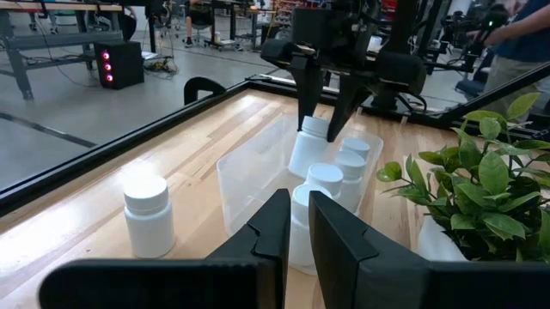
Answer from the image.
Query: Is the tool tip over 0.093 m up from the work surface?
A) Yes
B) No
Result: A)
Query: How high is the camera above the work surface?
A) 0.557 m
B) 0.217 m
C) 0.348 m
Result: B)
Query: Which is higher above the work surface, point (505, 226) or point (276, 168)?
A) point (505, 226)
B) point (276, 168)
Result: A)
